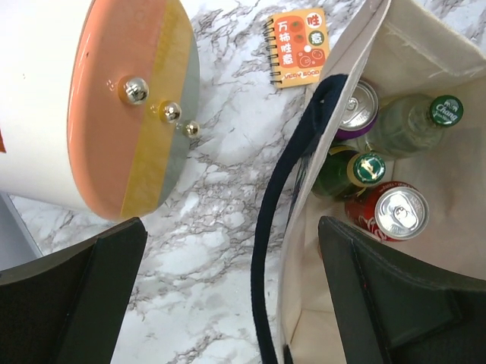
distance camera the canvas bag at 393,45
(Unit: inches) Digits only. 7.9
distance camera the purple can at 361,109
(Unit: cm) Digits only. 30.6
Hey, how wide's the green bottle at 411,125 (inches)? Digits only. 2.2
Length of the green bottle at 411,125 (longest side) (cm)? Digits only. 10.9
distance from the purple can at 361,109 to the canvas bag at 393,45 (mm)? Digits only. 108
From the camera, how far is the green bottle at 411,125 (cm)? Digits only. 28.3
